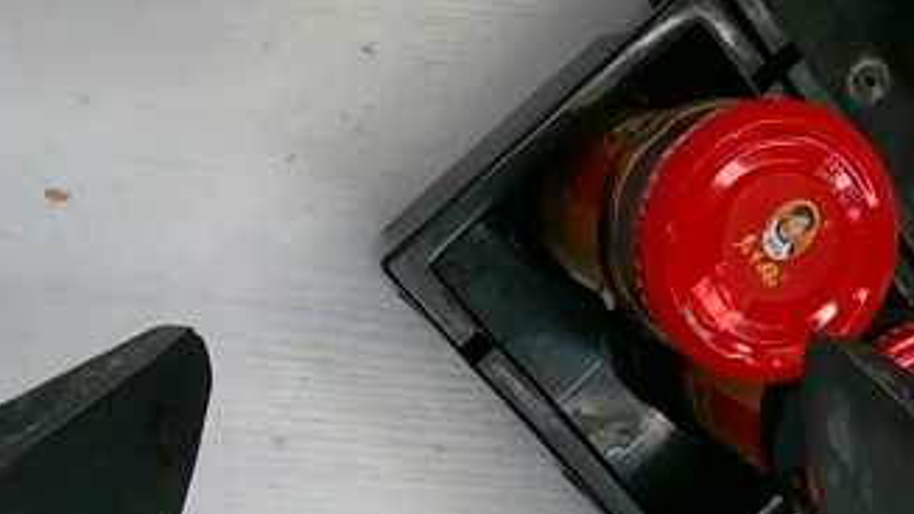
- fingertip plane to the tray at 504,381: 0.08 meters
